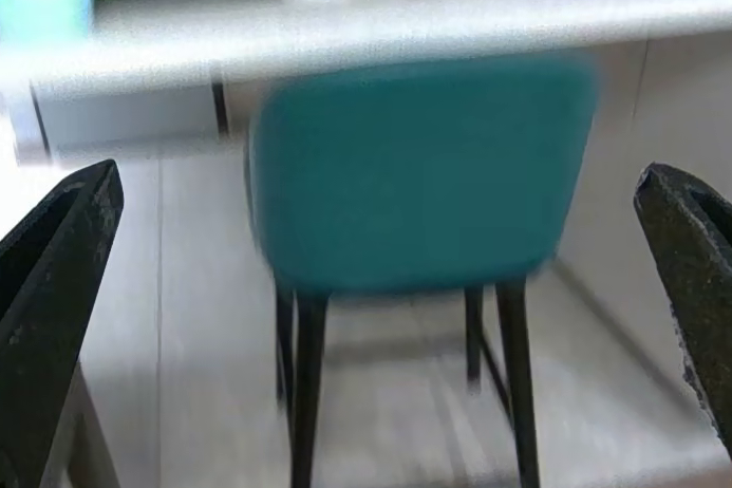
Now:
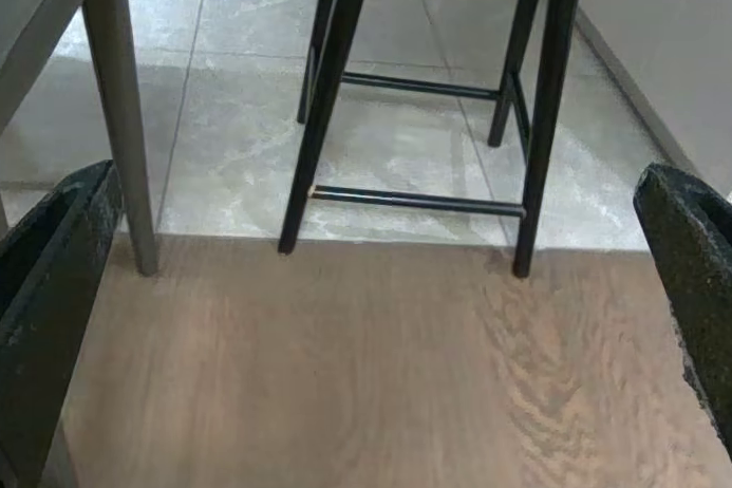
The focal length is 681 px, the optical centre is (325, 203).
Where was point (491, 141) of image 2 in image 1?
[470, 377]
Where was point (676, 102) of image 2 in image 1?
[635, 313]
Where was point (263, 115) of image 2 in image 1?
[243, 403]
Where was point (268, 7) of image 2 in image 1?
[225, 270]
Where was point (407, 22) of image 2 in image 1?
hidden
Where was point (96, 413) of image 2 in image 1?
out of view
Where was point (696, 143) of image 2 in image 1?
[666, 355]
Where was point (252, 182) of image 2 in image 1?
[246, 487]
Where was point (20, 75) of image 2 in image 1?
out of view
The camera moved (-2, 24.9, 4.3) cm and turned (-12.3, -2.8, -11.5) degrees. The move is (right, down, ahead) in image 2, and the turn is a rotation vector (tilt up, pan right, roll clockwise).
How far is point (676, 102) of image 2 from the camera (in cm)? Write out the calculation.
In image 1: (635, 313)
Lens distortion: small
With the camera's turn undone = (635, 313) rotated by (12.3, 2.8, 11.5) degrees = (655, 231)
Disparity in y = 231 - 102 = 129 px
Pixels from centre = 231 - 203 = 28 px
Depth = (focal length * move down - pixels from centre * move ahead) / disparity = (681 * 24.9 - 28 * 4.3) / 129 = (16956.9 - 120.4) / 129 = 16836.5 / 129 = 130.5 cm
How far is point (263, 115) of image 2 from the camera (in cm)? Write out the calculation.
In image 1: (243, 403)
Lens distortion: small
With the camera's turn undone = (243, 403) rotated by (12.3, 2.8, 11.5) degrees = (257, 236)
Disparity in y = 236 - 115 = 121 px
Pixels from centre = 236 - 203 = 33 px
Depth = (focal length * move down - pixels from centre * move ahead) / disparity = (681 * 24.9 - 33 * 4.3) / 121 = (16956.9 - 141.9) / 121 = 16815 / 121 = 139.0 cm
